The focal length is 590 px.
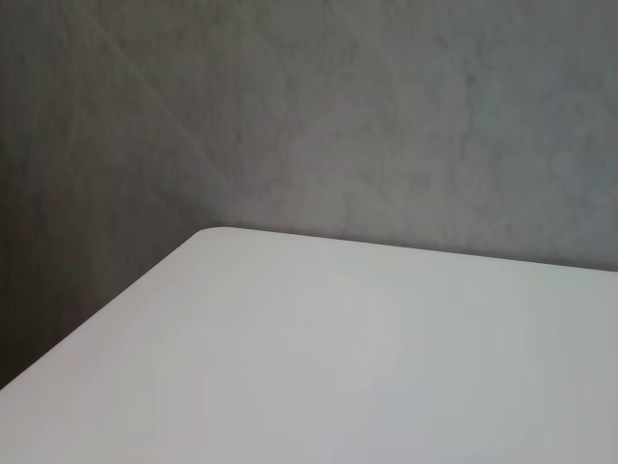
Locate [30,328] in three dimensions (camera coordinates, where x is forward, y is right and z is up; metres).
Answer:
(0.696, -0.318, -0.110)

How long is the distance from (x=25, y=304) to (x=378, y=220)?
431 mm

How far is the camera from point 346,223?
519 mm

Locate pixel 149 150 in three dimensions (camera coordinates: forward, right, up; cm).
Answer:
(55.1, -14.3, 7.9)

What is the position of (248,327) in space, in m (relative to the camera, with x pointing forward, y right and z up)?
(0.371, -0.034, -0.058)

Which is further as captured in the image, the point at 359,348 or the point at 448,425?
the point at 359,348

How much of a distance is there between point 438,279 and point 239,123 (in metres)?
0.216

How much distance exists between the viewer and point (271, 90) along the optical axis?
492 mm

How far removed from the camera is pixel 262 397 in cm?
30.3

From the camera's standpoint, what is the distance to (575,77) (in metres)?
0.418

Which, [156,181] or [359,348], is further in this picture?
[156,181]

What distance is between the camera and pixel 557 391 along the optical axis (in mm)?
319

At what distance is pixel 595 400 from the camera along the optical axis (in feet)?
1.026

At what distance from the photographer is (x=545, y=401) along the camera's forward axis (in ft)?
1.018

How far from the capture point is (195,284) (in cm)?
42.6

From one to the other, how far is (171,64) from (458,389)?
1.178ft

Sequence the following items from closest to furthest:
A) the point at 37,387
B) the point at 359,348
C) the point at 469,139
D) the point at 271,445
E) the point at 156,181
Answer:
the point at 271,445 < the point at 37,387 < the point at 359,348 < the point at 469,139 < the point at 156,181

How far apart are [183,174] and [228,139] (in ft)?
0.197

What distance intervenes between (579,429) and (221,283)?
0.247m

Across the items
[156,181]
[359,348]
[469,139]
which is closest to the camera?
[359,348]

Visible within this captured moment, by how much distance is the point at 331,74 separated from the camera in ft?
1.545

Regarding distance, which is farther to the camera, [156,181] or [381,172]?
[156,181]

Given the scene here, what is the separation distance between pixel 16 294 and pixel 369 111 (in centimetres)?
46.5
